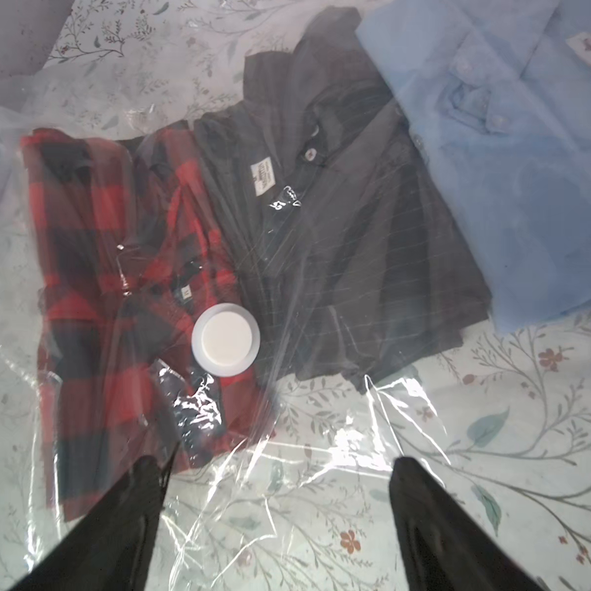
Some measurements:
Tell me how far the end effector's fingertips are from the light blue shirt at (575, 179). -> 28.5 cm.
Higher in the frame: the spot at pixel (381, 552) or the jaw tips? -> The jaw tips.
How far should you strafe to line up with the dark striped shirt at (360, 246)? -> Right 6.7 cm.
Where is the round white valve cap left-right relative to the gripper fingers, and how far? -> Left 4.1 cm.
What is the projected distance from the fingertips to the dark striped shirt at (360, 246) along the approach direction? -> 19.6 cm.
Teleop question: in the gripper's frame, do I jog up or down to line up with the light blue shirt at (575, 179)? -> Up.
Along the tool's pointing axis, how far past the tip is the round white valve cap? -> 15.1 cm.
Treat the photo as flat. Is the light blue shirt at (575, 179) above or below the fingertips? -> Above.
